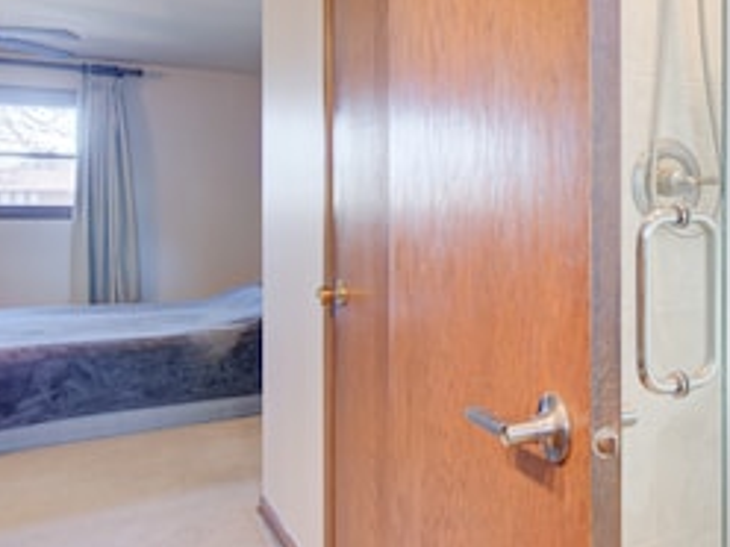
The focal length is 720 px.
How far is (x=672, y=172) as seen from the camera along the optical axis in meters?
1.35

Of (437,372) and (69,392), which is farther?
(69,392)

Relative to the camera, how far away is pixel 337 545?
7.63 feet

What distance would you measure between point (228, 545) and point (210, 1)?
3.29 m

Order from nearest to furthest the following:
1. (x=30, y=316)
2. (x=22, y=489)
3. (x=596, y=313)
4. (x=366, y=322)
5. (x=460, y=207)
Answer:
(x=596, y=313) < (x=460, y=207) < (x=366, y=322) < (x=22, y=489) < (x=30, y=316)

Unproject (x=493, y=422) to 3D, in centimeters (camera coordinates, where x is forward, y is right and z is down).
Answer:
(94, 17, 19)

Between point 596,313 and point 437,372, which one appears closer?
point 596,313

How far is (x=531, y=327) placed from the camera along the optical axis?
90 cm

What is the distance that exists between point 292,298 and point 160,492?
4.60 feet

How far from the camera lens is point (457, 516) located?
116 centimetres

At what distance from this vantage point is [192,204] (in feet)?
24.0

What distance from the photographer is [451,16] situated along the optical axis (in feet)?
3.61

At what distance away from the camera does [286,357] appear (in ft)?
9.36

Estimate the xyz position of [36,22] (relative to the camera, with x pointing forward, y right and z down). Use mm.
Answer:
(5660, -2087, -1761)

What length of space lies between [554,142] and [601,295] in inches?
7.5

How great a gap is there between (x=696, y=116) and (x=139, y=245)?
20.5ft

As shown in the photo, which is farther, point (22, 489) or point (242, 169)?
point (242, 169)

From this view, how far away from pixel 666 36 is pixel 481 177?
2.07 ft

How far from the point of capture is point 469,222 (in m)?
1.06

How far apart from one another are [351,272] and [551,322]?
4.22ft

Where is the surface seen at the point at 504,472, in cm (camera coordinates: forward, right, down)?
(100, 20, 27)

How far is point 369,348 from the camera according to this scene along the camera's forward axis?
6.56ft

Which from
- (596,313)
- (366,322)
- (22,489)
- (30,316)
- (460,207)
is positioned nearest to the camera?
(596,313)
